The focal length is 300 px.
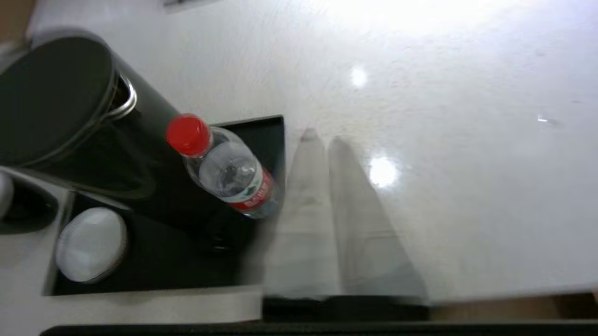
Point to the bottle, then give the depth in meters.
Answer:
(224, 172), 0.291 meters

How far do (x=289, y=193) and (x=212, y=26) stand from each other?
38.1 cm

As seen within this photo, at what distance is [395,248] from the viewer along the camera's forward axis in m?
0.380

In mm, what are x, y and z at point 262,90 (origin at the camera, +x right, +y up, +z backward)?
(-64, 133, -504)

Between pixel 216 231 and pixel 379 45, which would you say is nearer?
pixel 216 231

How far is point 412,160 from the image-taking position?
16.32 inches

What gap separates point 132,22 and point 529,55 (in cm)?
72.0

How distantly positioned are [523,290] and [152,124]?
0.439 metres

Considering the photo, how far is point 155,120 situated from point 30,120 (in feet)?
0.301

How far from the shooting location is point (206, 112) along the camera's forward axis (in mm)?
509

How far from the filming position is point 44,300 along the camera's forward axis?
0.429 meters

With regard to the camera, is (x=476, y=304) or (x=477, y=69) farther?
(x=477, y=69)

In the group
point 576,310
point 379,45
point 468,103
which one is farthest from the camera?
point 379,45

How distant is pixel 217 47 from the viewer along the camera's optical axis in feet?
1.826

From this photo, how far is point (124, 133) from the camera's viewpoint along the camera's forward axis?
258mm

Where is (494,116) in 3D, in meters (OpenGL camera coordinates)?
(0.269, 0.074, -0.414)

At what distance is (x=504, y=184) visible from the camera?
38.2 centimetres

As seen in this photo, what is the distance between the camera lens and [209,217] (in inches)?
16.89
